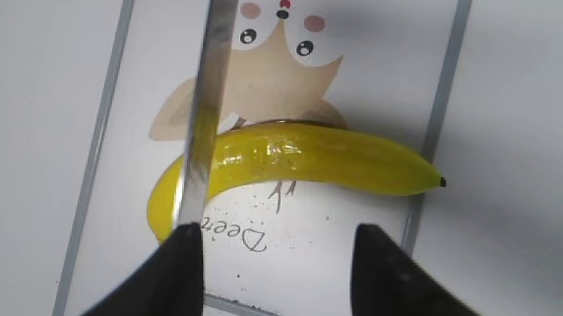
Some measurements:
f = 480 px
What's the forward offset of the banana from the fingertips along the tool axis?
17.2cm.
